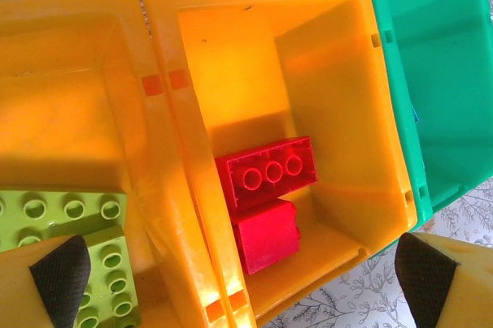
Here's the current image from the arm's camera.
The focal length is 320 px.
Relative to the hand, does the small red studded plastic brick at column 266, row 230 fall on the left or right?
Right
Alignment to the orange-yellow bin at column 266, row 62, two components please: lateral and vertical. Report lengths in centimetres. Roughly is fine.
2 cm to the right, then 2 cm up
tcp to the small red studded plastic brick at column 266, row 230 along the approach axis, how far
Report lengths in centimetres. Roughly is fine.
Approximately 7 cm
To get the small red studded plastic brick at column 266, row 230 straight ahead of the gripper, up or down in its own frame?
Down
